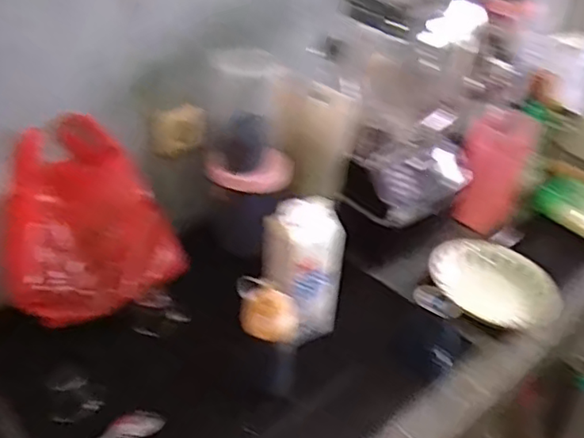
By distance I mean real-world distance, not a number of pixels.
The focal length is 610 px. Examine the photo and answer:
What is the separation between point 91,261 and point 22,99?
0.261m

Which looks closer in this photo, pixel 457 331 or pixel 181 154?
pixel 457 331

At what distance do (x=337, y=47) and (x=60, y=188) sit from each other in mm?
492

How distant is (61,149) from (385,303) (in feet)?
1.942

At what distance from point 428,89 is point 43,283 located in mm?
713

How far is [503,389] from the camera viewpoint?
36.96 inches

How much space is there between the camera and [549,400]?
6.647ft

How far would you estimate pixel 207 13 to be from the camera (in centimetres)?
109.2

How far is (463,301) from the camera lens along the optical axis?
1.033 meters

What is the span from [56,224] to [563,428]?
1.764 metres

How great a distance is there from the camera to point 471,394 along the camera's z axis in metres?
0.919

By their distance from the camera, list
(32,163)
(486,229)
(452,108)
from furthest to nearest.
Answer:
(486,229), (452,108), (32,163)

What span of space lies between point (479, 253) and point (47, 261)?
769mm

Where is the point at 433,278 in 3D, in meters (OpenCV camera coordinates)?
(0.253, 0.106, 1.077)

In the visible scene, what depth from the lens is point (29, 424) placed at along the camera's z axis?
0.961m

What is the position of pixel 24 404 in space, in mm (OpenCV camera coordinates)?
(-406, 282, 946)

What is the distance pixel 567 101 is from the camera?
5.318ft

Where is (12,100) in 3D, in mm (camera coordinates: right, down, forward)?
(-396, -168, 885)

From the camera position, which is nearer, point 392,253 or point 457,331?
point 457,331

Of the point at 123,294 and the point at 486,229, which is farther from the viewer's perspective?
the point at 486,229

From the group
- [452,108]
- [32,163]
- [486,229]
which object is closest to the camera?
[32,163]

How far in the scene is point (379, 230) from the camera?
1.208m

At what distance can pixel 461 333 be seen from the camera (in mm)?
978
